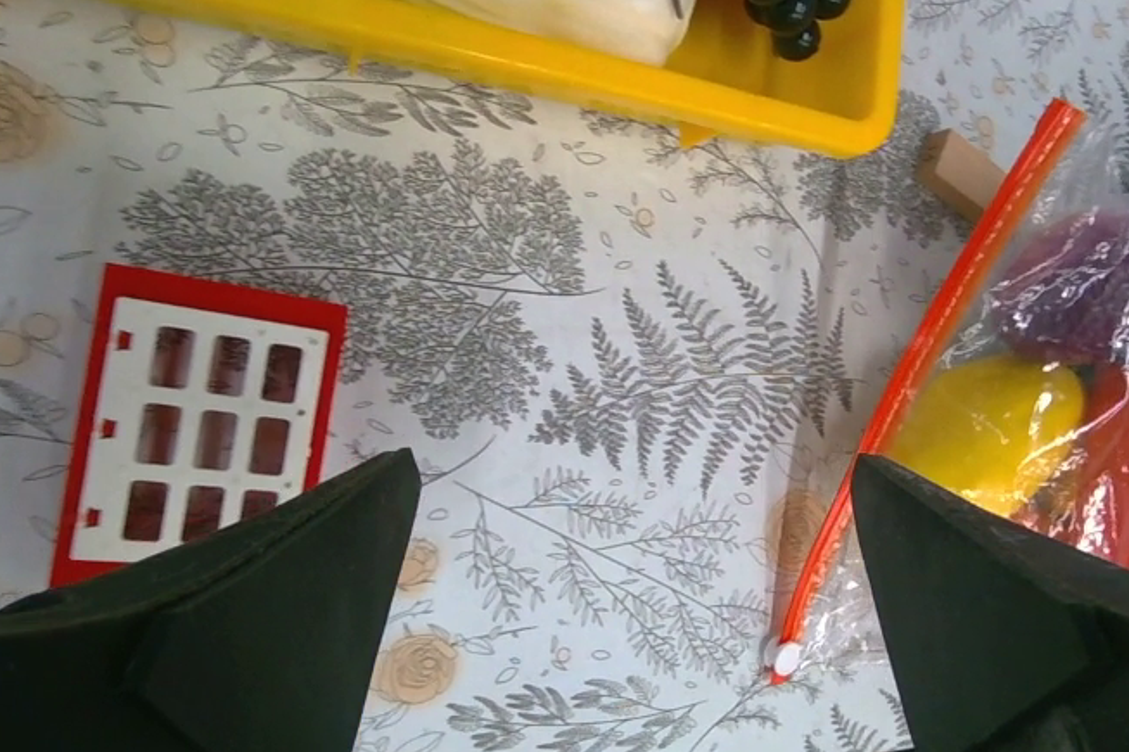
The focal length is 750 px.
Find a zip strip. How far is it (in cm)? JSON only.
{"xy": [1062, 120], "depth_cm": 27.0}
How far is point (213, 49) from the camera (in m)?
0.235
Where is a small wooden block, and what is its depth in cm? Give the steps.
Location: (960, 175)
Edge pixels: (938, 196), (976, 147)
Span in pixels = √((976 − 938)² + (196 − 147)²) = 62 px
Real span ≈ 3.0 cm
Depth = focal length × real span / span in pixels = 750 × 3.0 / 62 = 36.3 cm
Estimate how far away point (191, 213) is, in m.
0.235
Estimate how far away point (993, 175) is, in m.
0.367
